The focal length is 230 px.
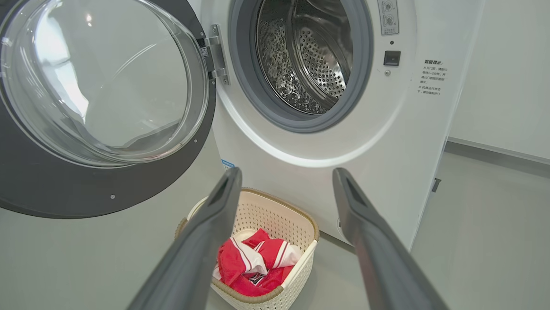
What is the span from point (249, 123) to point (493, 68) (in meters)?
0.755

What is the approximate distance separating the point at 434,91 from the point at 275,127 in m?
0.313

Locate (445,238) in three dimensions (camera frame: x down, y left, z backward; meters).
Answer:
(0.216, -0.442, -0.577)

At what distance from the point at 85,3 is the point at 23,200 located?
0.932 feet

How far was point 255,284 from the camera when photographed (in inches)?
17.93

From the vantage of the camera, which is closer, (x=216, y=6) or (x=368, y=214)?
(x=368, y=214)

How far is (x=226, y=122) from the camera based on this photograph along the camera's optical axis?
0.625 m

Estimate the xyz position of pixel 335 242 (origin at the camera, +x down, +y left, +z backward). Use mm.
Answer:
(231, -158, -600)

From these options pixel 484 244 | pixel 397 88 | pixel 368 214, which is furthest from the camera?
pixel 484 244

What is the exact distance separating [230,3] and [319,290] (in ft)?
2.053

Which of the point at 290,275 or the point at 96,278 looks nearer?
the point at 290,275

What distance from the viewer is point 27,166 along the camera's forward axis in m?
0.304

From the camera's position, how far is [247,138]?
0.599 meters

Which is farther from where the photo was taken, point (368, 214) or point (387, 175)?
point (387, 175)

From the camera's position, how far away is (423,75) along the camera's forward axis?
31.4cm

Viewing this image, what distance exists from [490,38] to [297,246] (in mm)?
811

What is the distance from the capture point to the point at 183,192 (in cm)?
86.3

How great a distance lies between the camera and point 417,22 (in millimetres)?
295

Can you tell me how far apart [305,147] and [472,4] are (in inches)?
13.15

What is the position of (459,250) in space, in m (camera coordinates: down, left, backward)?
(0.234, -0.454, -0.543)

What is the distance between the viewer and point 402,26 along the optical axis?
31.8 cm

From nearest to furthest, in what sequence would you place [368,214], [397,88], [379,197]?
[368,214]
[397,88]
[379,197]

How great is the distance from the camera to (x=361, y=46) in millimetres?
361
